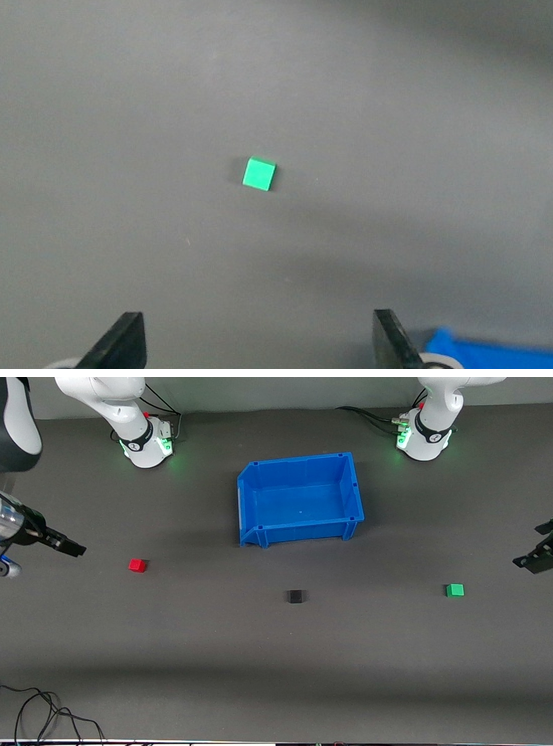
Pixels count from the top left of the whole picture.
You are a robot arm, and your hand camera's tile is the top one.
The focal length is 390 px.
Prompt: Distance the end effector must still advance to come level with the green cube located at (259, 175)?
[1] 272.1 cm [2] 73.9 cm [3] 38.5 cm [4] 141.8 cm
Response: [3] 38.5 cm

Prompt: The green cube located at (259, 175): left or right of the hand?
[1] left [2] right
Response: [1] left

